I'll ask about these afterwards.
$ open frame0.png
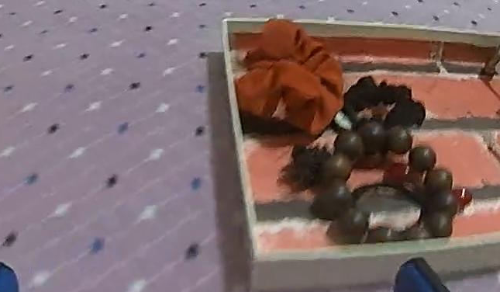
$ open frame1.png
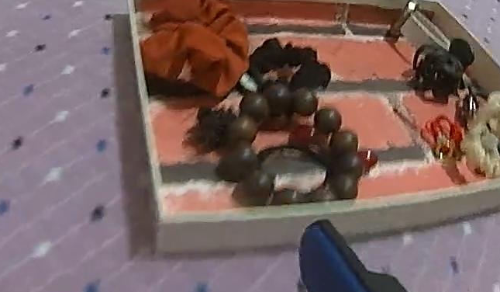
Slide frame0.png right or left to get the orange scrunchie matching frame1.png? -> left
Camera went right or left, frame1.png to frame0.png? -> left
